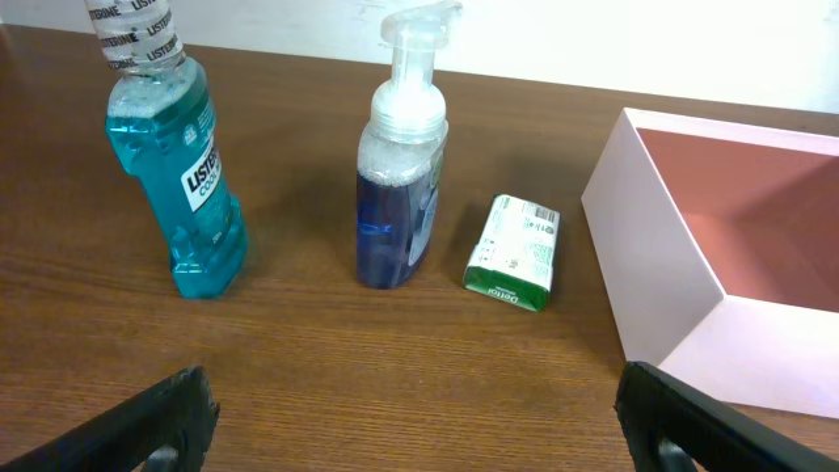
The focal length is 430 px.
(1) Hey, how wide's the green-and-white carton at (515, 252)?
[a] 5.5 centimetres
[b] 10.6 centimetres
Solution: [a]
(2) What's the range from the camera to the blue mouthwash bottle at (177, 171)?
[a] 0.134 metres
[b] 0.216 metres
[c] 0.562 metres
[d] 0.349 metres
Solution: [b]
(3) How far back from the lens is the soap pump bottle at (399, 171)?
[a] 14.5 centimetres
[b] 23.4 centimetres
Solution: [b]
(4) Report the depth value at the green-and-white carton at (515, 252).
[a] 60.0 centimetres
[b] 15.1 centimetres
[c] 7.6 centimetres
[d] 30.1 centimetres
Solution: [d]
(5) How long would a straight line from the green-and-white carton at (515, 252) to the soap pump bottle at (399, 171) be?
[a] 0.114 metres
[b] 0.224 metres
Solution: [a]
